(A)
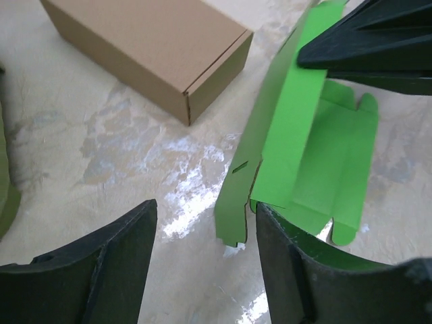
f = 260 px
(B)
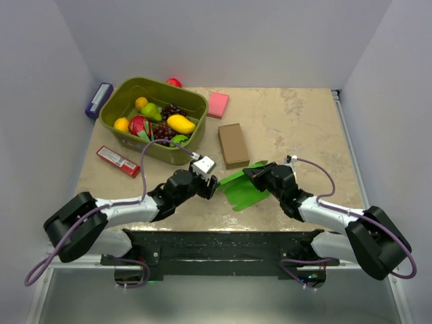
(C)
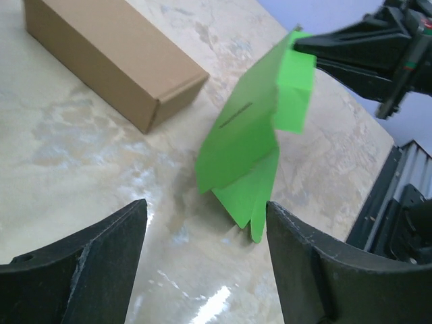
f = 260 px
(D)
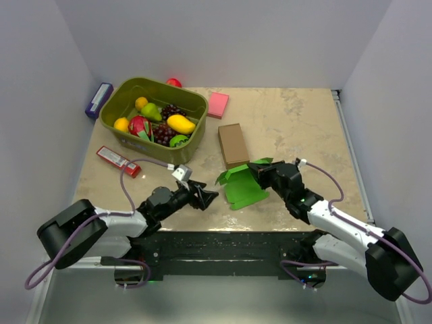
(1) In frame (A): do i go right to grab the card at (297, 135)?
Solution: Yes.
